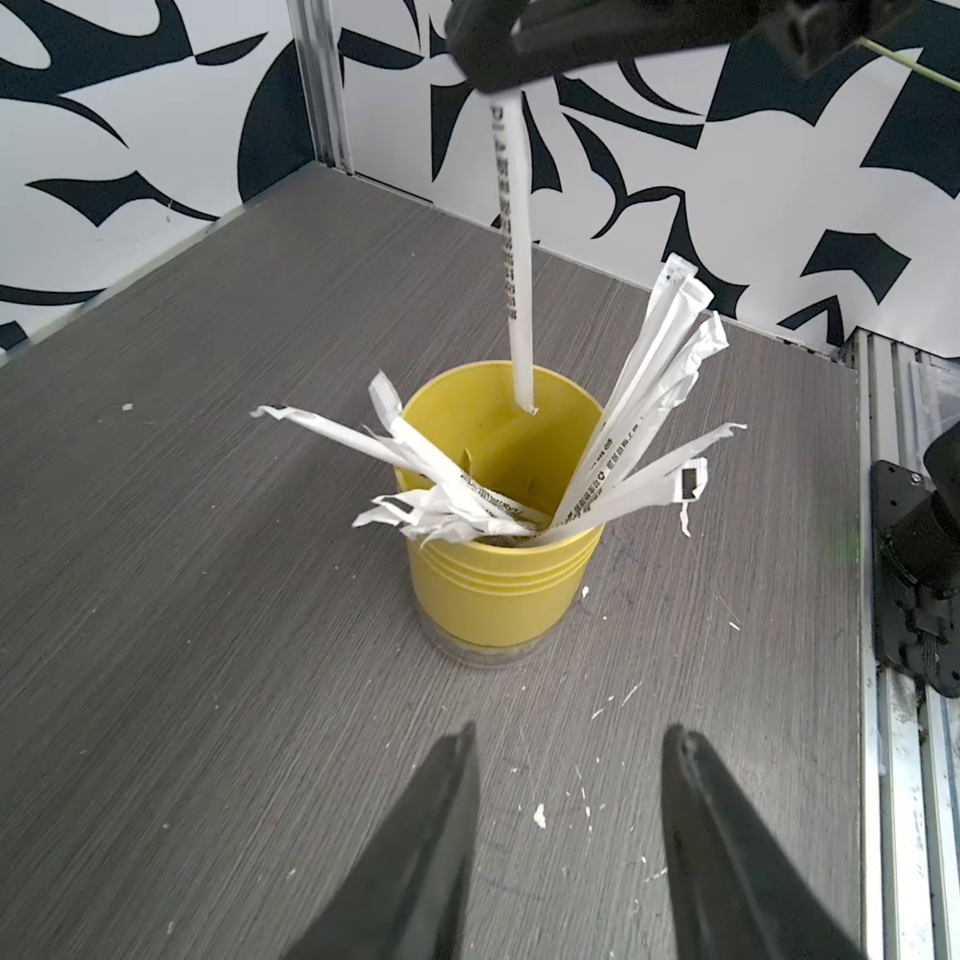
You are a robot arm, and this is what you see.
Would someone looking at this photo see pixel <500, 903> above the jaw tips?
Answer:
no
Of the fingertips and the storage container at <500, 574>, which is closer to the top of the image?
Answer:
the storage container at <500, 574>
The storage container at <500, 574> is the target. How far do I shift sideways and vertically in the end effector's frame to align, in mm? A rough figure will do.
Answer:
28 left / 67 down
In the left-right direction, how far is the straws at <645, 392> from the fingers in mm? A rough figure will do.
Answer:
39 right
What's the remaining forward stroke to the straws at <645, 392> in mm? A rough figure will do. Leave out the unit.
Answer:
175
